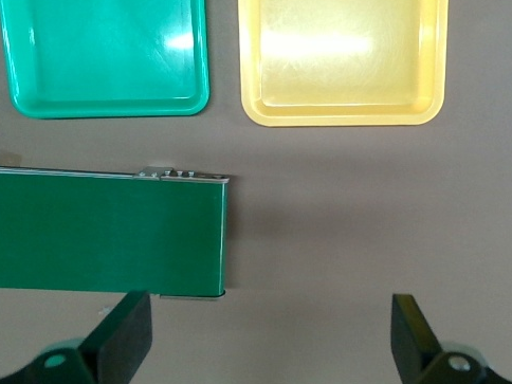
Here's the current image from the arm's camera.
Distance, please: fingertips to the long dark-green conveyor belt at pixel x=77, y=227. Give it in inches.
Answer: around 17.0 inches
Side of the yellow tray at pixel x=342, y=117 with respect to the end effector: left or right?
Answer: right
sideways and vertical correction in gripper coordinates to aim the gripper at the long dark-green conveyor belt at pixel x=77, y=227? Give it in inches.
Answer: 10.4 inches left, then 2.7 inches down
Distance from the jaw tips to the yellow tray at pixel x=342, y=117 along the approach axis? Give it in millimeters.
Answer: around 381 millimeters
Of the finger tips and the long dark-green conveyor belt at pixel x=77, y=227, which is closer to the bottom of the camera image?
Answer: the finger tips
